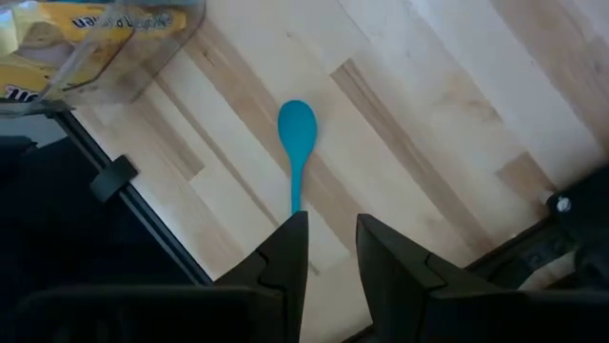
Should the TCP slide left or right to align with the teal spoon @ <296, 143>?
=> left
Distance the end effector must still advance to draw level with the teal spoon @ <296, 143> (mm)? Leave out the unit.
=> 178
